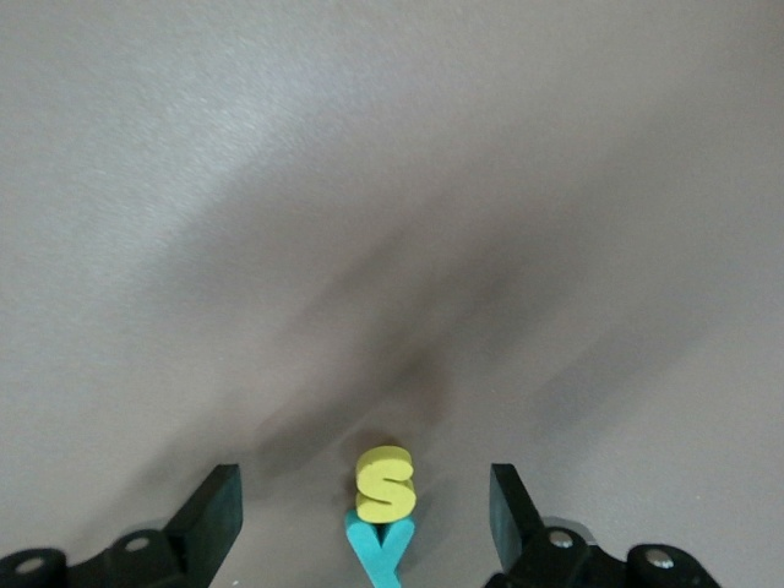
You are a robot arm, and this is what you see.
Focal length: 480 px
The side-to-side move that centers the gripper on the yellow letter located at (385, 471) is 7 millimetres right.
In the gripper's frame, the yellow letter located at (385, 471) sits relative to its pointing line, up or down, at 7 millimetres up.
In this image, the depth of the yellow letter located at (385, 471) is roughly 155 millimetres.
